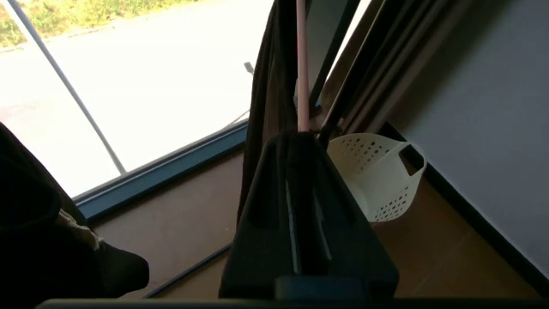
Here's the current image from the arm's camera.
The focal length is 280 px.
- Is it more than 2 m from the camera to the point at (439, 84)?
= No.
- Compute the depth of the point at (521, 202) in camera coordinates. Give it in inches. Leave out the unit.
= 44.8
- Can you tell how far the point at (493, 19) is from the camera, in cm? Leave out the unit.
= 95.1
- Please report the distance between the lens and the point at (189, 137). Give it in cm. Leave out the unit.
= 140.2
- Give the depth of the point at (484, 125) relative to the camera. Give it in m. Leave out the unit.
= 1.128
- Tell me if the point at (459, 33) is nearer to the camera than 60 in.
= Yes.
